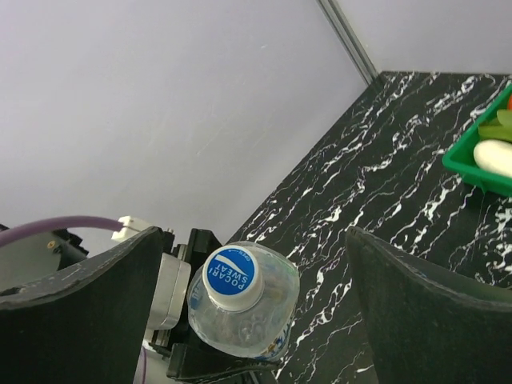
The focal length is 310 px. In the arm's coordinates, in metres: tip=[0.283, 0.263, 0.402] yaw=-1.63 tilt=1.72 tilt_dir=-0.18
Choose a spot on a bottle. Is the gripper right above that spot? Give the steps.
Bottle: at (244, 290)
Where the gripper would land: below the image
Error right in the image ≈ -0.019 m
Error up in the image ≈ -0.013 m (as if seen from straight overhead; perspective puts the point's pixel above the landing spot)
Image right, in the arm's axes = (cos(yaw), sin(yaw)) = (cos(-1.63), sin(-1.63)) = (-0.059, -0.998)
Image up, in the arm's axes = (-sin(yaw), cos(yaw)) = (0.998, -0.059)
Move = error right × image right + error up × image up = -0.019 × (-0.059, -0.998) + (-0.013) × (0.998, -0.059) = (-0.012, 0.020) m
Goal = tip + move = (0.283, 0.263) + (-0.012, 0.020) = (0.271, 0.283) m
Length of the move = √((-0.012)² + 0.020²) = 0.023 m
Lined up (within 0.02 m)? 0.023 ≥ 0.02, so no
